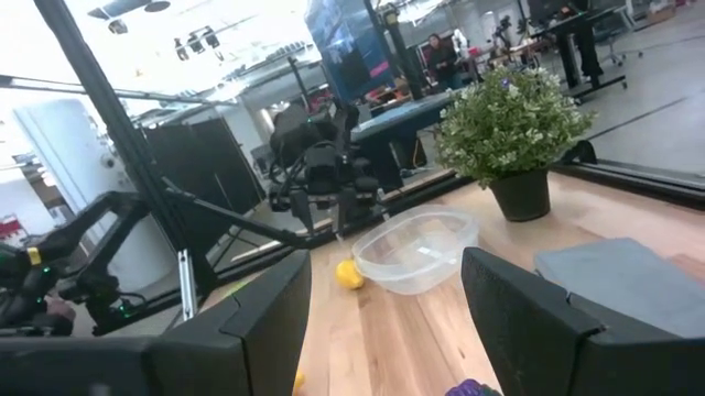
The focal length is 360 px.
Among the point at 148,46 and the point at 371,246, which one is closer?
the point at 371,246

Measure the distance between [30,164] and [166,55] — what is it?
177.4 centimetres

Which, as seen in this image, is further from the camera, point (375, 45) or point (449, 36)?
point (449, 36)

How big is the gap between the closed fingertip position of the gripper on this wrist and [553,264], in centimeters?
32.5

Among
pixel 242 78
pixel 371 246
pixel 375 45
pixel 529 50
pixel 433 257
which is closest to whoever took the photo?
pixel 433 257

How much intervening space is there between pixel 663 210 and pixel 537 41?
13.696 feet

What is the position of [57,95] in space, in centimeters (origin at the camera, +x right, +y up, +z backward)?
(-299.0, 105.9, -357.5)

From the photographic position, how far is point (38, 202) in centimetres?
353.2

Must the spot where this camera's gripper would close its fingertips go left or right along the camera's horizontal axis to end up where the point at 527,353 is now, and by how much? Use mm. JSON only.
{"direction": "right", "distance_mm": 25}

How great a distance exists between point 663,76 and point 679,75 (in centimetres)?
19.7

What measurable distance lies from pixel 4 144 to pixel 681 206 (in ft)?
15.59

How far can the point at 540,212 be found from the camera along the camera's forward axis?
1.688 ft

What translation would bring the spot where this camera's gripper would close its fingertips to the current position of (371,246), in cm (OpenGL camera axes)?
(1.7, -5.5, -45.4)

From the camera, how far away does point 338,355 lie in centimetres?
40.9

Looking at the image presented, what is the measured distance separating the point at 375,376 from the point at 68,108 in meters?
4.51

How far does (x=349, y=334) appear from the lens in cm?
43.6

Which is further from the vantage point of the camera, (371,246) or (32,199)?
(32,199)

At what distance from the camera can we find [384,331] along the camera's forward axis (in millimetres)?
417

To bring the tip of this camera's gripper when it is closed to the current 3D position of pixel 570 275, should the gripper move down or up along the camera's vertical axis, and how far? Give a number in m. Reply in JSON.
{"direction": "down", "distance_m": 0.054}

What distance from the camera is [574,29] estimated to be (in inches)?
149.05

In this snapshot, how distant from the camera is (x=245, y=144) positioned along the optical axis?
4.50 meters

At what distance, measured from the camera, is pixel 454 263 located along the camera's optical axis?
1.484ft

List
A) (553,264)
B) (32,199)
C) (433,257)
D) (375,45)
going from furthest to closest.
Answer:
1. (32,199)
2. (375,45)
3. (433,257)
4. (553,264)

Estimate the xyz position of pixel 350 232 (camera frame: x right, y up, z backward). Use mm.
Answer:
(-8, -68, -752)

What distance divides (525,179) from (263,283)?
1.581 ft

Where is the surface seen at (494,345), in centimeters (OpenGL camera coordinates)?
(3.4, -3.5, -8.6)

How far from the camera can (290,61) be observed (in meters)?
4.37
